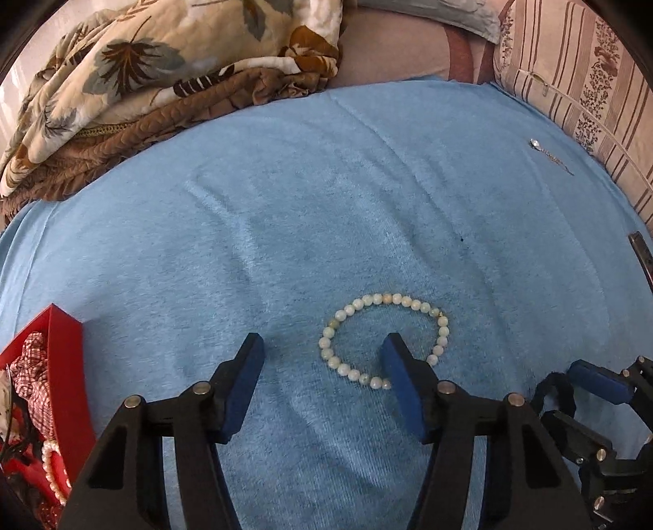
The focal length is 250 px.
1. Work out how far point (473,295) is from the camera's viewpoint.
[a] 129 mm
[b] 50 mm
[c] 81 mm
[a]
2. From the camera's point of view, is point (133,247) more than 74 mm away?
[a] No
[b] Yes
[b]
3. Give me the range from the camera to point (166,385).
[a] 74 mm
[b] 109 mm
[b]
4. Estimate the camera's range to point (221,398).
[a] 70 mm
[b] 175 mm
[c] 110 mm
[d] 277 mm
[a]
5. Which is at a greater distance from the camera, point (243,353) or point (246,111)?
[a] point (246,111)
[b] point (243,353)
[a]
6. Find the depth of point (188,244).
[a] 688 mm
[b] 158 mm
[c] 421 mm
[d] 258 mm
[b]
